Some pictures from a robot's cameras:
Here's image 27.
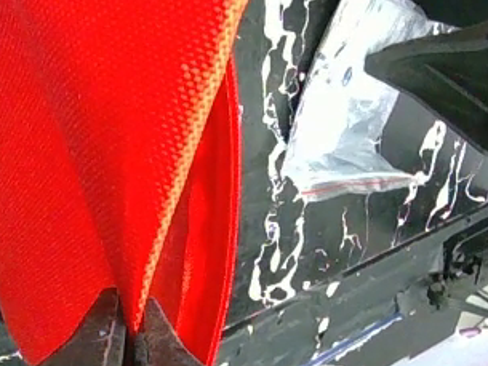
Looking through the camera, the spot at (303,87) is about 34cm away.
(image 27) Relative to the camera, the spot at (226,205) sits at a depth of 16cm.
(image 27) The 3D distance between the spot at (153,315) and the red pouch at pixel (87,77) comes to 5cm.
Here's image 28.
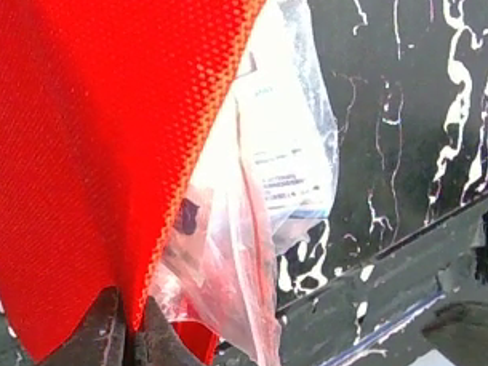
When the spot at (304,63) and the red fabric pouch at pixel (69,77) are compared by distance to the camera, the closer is the red fabric pouch at pixel (69,77).
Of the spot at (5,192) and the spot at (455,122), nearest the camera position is the spot at (5,192).
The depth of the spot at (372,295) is 45cm.
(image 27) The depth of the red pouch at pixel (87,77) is 11cm.
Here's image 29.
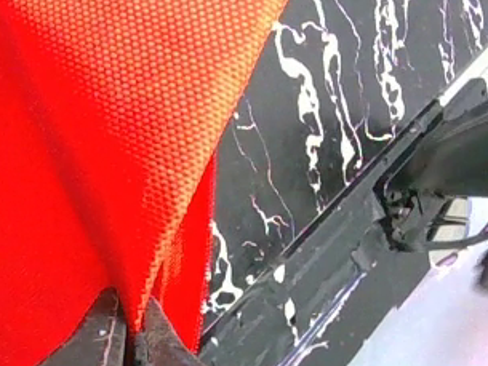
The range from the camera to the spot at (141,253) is 11cm.
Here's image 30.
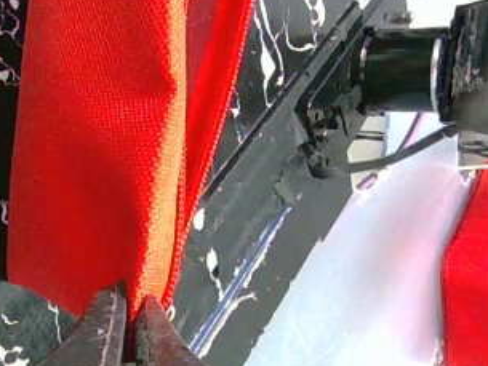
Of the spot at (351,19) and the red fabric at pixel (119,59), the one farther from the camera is the spot at (351,19).
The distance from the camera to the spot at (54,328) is 27cm.
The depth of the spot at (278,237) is 44cm.
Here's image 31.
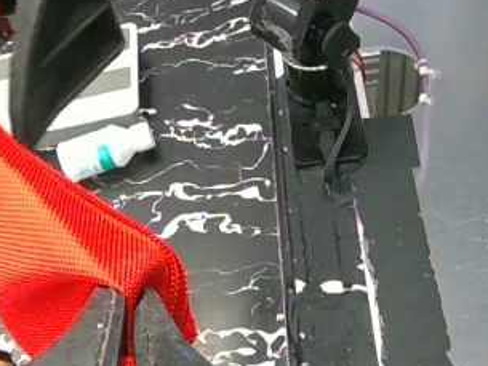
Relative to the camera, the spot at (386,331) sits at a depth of 54cm.
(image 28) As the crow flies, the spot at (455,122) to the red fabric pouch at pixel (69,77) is 37cm.
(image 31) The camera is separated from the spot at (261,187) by 64cm.
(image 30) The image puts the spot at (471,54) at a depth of 44cm.
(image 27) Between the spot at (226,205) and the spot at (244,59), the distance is 15cm.
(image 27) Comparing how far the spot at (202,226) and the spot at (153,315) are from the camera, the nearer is the spot at (153,315).
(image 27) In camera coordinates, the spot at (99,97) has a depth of 11cm.
